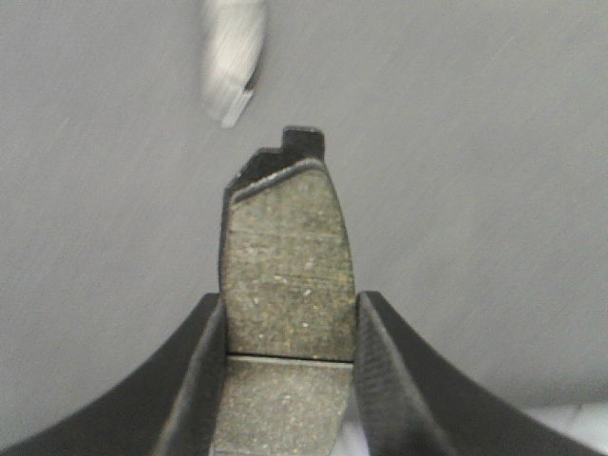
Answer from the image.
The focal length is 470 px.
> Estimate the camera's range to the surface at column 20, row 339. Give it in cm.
29.6 cm.
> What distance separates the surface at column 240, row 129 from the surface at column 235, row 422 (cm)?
24.0 cm.
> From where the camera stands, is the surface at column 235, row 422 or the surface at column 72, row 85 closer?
The surface at column 235, row 422.
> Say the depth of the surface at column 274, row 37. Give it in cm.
34.4 cm.
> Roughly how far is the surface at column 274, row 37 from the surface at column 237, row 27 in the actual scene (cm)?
2.8 cm.
